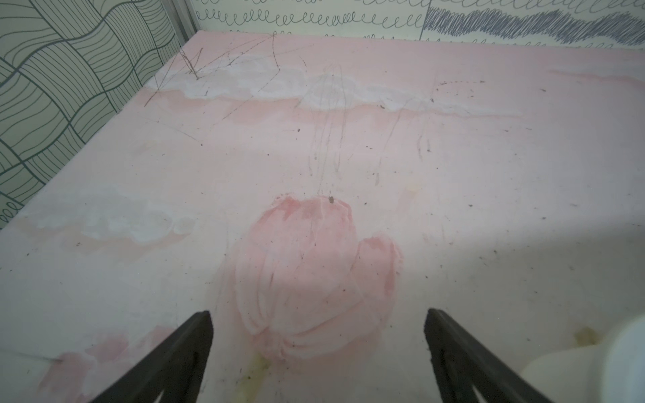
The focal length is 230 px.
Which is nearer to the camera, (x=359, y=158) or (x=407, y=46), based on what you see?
(x=359, y=158)

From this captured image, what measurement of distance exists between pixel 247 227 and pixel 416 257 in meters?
0.123

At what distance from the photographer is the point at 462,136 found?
0.704ft

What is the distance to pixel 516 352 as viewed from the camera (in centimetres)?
12.6

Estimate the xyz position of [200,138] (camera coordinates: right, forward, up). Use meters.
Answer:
(-0.121, 0.230, 0.056)

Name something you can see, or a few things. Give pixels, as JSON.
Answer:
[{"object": "box", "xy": [610, 366]}]

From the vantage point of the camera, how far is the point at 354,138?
0.218 meters

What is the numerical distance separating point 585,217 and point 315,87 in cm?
26.5

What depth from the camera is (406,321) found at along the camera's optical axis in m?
0.138

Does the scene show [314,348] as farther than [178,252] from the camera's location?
No

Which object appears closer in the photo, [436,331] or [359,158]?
[436,331]

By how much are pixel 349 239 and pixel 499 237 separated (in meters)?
0.106

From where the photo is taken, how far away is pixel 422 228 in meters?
0.165

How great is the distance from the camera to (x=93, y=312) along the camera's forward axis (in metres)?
0.142

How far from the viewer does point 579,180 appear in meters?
0.180

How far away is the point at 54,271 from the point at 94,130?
0.179 meters

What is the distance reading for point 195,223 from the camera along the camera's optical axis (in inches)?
6.84

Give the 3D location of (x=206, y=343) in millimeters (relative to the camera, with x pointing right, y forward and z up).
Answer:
(-46, 93, -57)
